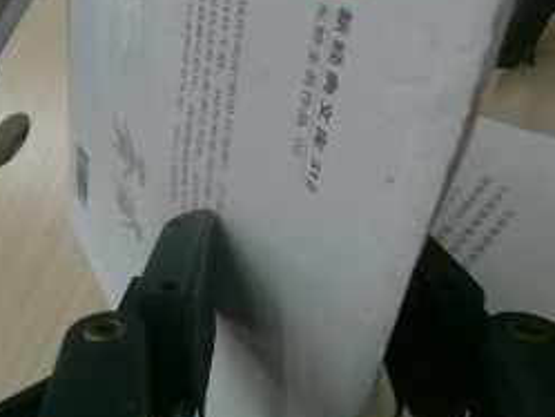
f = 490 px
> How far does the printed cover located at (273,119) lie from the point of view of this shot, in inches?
3.5 in.
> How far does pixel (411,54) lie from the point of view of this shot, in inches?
2.6 in.
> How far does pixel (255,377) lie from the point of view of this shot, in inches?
3.9 in.
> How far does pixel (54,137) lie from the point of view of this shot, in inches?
13.4 in.
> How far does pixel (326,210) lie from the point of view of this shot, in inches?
3.1 in.
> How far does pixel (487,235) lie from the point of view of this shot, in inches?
7.4 in.
